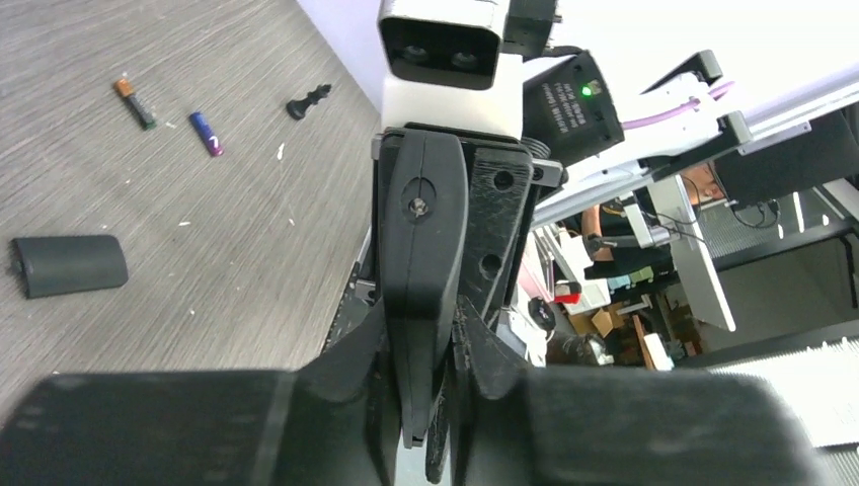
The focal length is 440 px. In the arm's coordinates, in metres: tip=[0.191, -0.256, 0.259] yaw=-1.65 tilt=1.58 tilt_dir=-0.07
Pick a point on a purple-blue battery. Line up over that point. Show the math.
Purple-blue battery: at (204, 131)
Going straight down, the gripper lands at: (89, 436)
Error right in the picture ~ -0.030 m, ignoring height (the point only appears right of the landing spot because of the viewpoint)
Error up in the picture ~ 0.266 m
Picture right, in the arm's axes = (cos(yaw), sin(yaw)) = (cos(-1.65), sin(-1.65)) = (-0.079, -0.997)
Picture up, in the arm's axes = (-sin(yaw), cos(yaw)) = (0.997, -0.079)
Move = error right * picture right + error up * picture up = -0.030 * (-0.079, -0.997) + 0.266 * (0.997, -0.079) = (0.268, 0.009) m
Goal = tip + move = (0.191, -0.256) + (0.268, 0.009) = (0.459, -0.247) m
Length of the move = sqrt(0.268**2 + 0.009**2) = 0.268 m
Lined up before the move (within 0.02 m)? 0.268 >= 0.02, so no
